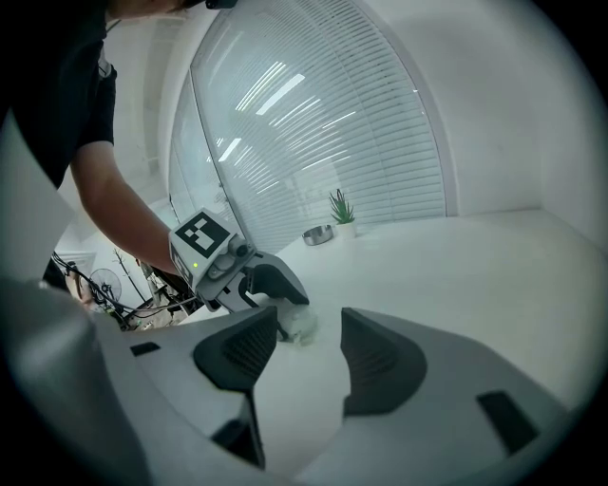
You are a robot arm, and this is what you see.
pixel (194,307)/the tape measure at (296,326) farther from lens = pixel (194,307)
pixel (218,151)/pixel (261,269) farther from lens = pixel (218,151)
pixel (378,189)/pixel (291,198) farther from lens = pixel (291,198)
pixel (297,360)/pixel (416,187) farther from lens = pixel (416,187)
range the tape measure at (296,326) to pixel (291,198) (metres) = 0.52
Euclidean distance pixel (378,189) to pixel (297,360) (metres) = 0.45
